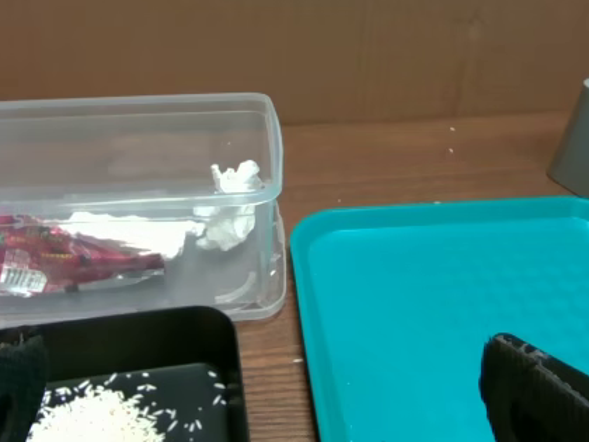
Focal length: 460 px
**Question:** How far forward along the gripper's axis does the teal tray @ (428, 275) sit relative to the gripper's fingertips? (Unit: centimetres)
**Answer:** 22 cm

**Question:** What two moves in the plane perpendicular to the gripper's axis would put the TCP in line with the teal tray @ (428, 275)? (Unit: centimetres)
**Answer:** right 13 cm and down 14 cm

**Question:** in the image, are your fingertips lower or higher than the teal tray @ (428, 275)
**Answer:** lower

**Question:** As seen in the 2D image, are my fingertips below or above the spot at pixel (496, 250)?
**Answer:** below

